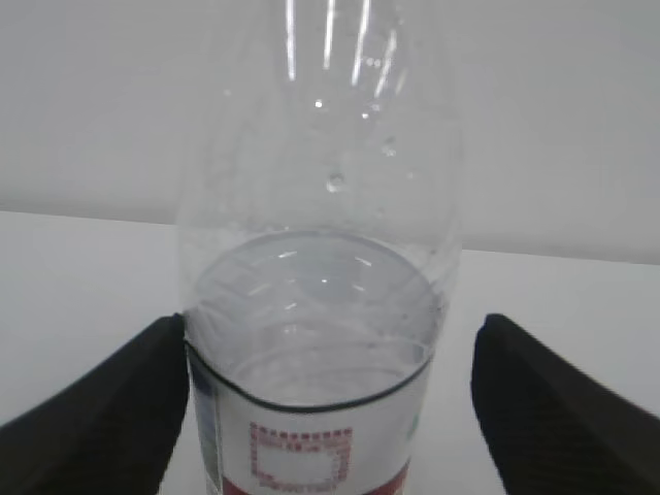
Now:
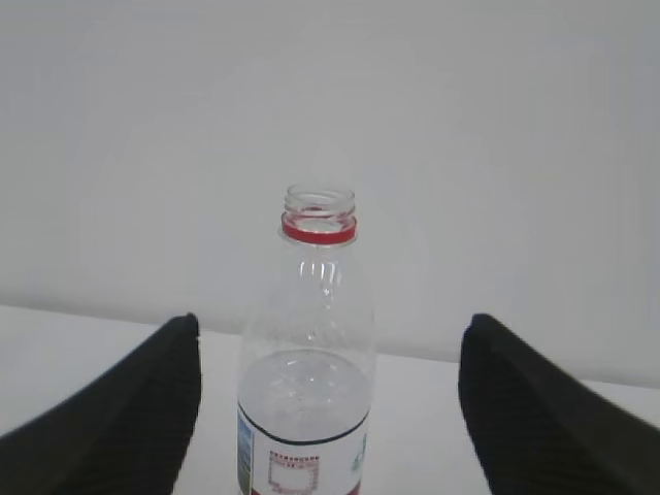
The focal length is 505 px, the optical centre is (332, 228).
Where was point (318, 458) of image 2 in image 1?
[349, 432]
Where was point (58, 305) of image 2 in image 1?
out of view
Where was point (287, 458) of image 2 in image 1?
[286, 435]
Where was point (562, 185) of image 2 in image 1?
out of view
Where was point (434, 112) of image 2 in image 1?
out of view
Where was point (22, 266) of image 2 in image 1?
out of view
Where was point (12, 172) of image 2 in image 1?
out of view
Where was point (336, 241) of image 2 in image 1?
out of view
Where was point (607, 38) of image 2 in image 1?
out of view
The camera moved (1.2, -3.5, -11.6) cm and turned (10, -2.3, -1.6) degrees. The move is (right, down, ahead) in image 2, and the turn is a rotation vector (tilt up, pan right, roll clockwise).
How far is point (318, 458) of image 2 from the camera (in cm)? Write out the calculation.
Match in image 1: (349, 432)
Lens distortion: small
With the camera's turn undone = (349, 432) rotated by (-10, 2.3, 1.6) degrees = (364, 545)
Shift in y = 545 - 458 = 87 px
Pixels from centre = 545 - 228 = 317 px
Depth = (focal length · move down - pixels from centre · move ahead) / shift = (505 · (-3.5) - 317 · (-11.6)) / 87 = (-1767.5 - (-3677.2)) / 87 = 1909.7 / 87 = 22.0 cm
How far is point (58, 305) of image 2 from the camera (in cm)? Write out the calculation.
Match in image 1: out of view, so can't triangulate
Depth ≈ 52.6 cm
